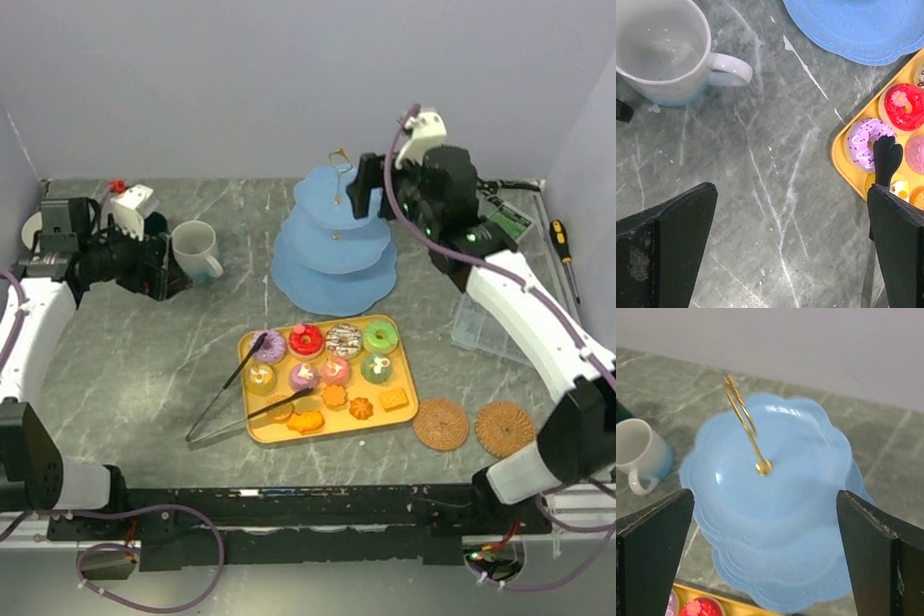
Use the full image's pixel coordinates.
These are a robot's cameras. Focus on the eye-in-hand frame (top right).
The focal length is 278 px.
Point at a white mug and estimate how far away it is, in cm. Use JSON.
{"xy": [652, 49], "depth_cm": 29.3}
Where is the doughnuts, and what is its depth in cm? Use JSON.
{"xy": [905, 106], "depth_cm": 37.5}
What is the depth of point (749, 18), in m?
0.344
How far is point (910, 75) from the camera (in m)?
0.398
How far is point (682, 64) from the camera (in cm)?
31.0
